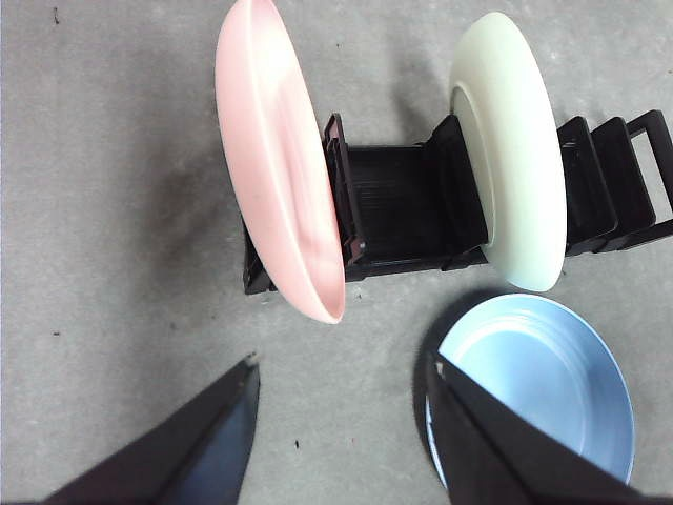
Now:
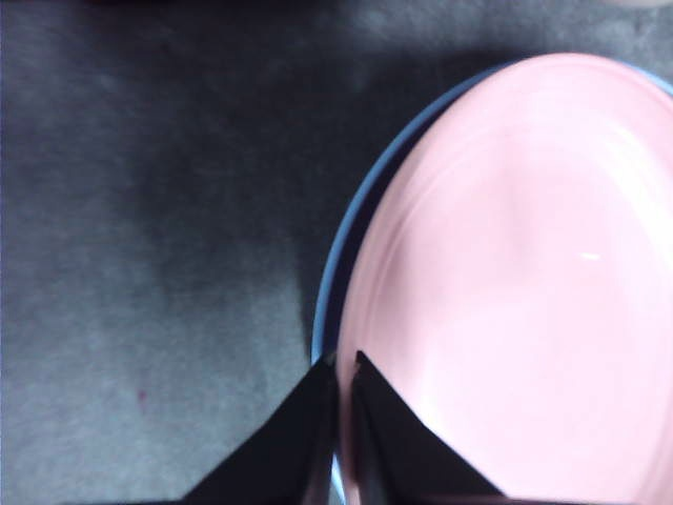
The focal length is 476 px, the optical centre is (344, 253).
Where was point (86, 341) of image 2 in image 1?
[335, 414]
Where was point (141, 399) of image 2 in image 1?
[355, 442]
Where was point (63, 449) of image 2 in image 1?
[326, 464]
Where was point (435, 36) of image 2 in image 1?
[460, 284]
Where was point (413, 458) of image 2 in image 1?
on the gripper
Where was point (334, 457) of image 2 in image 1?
on the gripper
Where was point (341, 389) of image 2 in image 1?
on the gripper
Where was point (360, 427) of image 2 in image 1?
on the gripper
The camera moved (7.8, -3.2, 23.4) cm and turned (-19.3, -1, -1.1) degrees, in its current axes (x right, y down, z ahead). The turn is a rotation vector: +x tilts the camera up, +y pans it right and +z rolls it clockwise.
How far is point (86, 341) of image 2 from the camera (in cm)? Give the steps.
In image 1: (335, 414)
Lens distortion: small
Without the rotation = (335, 414) rotated by (19.3, 1, 1.1) degrees = (342, 248)
Parallax in x = 342 − 86 = 256 px
Pixels from centre = 342 − 344 = -2 px
Depth = (focal length × move right − pixels from centre × move ahead) / parallax = (476 × 7.8 − (-2) × 23.4) / 256 = (3712.8 − (-46.8)) / 256 = 3759.6 / 256 = 14.7 cm
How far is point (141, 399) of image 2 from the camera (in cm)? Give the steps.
In image 1: (355, 442)
Lens distortion: small
Without the rotation = (355, 442) rotated by (19.3, 1, 1.1) degrees = (360, 273)
Parallax in x = 360 − 141 = 219 px
Pixels from centre = 360 − 344 = 16 px
Depth = (focal length × move right − pixels from centre × move ahead) / parallax = (476 × 7.8 − 16 × 23.4) / 219 = (3712.8 − 374.4) / 219 = 3338.4 / 219 = 15.2 cm
